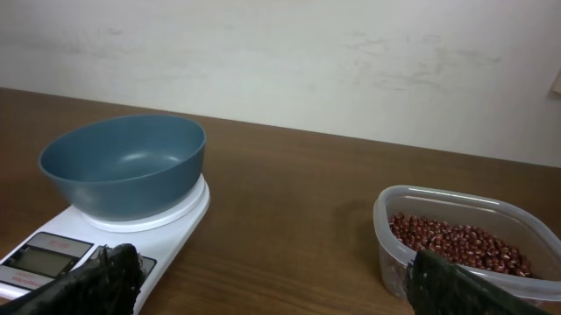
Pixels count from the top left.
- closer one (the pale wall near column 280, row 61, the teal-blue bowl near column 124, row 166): the teal-blue bowl
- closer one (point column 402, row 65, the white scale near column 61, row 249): the white scale near column 61, row 249
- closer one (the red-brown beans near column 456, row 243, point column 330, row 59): the red-brown beans near column 456, row 243
